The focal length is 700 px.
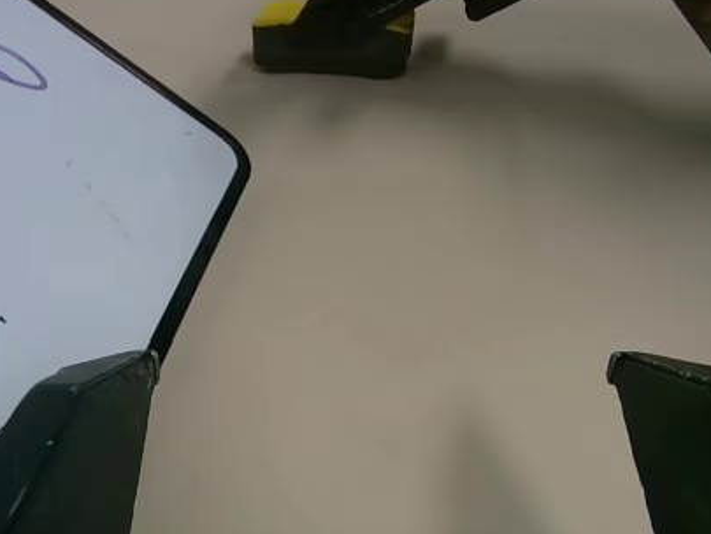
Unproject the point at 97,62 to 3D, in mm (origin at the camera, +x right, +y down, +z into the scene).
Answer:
(-73, -58, 197)

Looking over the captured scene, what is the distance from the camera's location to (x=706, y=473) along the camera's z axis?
0.078 m

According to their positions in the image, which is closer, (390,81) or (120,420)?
(120,420)

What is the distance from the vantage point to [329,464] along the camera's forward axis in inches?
5.88

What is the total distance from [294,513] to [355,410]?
3.1cm

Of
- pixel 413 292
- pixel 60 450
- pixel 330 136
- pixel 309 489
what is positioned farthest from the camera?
pixel 330 136

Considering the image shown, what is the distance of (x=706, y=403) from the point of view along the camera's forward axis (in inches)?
3.12

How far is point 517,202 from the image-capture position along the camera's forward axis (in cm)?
23.9

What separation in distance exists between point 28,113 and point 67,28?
43 millimetres

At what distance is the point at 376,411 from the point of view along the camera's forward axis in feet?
0.529

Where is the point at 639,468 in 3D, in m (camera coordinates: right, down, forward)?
(0.039, 0.028, 0.095)

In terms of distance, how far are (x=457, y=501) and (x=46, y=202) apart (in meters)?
0.110

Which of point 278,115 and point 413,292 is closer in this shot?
point 413,292

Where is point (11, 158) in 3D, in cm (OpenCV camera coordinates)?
(-7.6, -2.4, 15.0)

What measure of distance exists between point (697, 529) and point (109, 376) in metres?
0.071

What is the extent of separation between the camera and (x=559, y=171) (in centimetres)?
25.6

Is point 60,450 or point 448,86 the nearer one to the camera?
point 60,450

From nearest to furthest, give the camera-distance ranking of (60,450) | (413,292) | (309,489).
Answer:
(60,450) < (309,489) < (413,292)

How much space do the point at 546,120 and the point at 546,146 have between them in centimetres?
2.1

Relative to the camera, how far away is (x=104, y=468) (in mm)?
76

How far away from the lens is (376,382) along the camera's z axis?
0.169m

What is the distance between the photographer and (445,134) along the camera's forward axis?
0.276 meters

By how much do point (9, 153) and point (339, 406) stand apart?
0.094 metres
